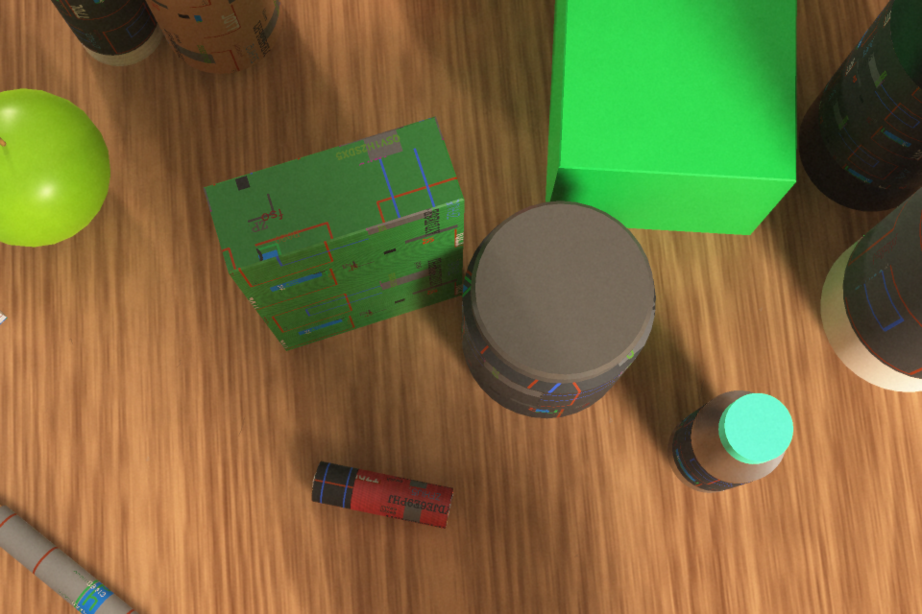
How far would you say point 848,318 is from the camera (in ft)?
2.078

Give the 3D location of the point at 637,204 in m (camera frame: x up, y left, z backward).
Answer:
(0.052, -0.090, -0.641)

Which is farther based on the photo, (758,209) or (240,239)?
(758,209)

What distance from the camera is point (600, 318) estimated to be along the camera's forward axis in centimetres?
55.4

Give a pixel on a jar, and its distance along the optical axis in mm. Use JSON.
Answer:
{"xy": [555, 308], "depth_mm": 555}

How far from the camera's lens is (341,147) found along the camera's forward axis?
0.509m

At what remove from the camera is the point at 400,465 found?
25.85 inches

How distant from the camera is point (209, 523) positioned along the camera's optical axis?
2.132 ft

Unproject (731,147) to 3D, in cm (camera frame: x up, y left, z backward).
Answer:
(7.6, -12.8, -59.3)

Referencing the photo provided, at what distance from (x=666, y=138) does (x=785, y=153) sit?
0.056 meters

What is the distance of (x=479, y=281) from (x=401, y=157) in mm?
77

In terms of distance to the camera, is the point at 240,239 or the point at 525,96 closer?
the point at 240,239

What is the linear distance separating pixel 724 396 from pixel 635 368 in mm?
92

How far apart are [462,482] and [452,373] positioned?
5.7 centimetres

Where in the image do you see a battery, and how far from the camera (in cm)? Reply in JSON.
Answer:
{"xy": [381, 494], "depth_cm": 63.3}

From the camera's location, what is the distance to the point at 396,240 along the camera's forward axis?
53.0 centimetres

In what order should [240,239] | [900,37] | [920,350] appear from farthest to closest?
[920,350] > [900,37] > [240,239]

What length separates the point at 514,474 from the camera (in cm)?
65.6

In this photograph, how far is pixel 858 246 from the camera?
63.4 cm
